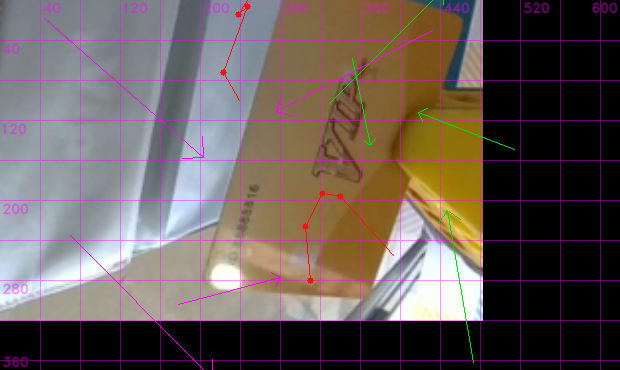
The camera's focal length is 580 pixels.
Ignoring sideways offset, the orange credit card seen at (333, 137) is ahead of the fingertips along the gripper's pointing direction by 6.3 cm.
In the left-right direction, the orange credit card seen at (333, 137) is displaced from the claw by 3.6 cm right.
